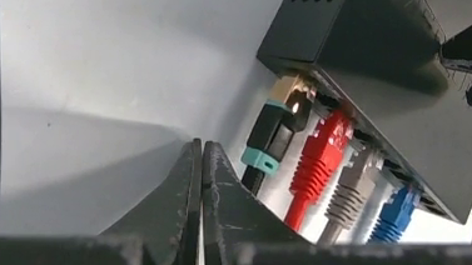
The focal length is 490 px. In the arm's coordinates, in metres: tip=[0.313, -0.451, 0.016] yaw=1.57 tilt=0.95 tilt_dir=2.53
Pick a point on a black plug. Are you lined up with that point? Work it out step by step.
Black plug: pixel (277, 128)
Going straight down, the gripper lands at: (195, 142)
Error right in the picture ≈ 0.020 m
Error up in the picture ≈ 0.004 m
Picture right, in the arm's axes = (cos(yaw), sin(yaw)) = (cos(1.57), sin(1.57)) = (0.001, 1.000)
Picture up, in the arm's axes = (-sin(yaw), cos(yaw)) = (-1.000, 0.001)
Move = error right · picture right + error up · picture up = 0.020 · (0.001, 1.000) + 0.004 · (-1.000, 0.001) = (-0.004, 0.020) m
New position = tip + move = (0.313, -0.451) + (-0.004, 0.020) = (0.309, -0.431) m
Distance to move = √((-0.004)² + 0.020²) = 0.02040 m
Lined up (within 0.02 m)? 0.02040 ≥ 0.02, so no
